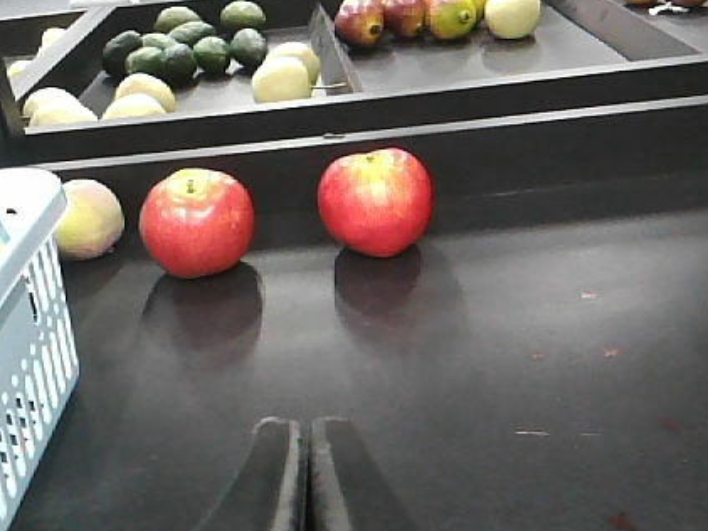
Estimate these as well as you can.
Determine whether the apple at (197, 215) is wider than 2 inches. (yes/no) Yes.
Find the depth of the apple at (197, 215). Use inches. Tell me briefly. The depth of the apple at (197, 215) is 27.0 inches.
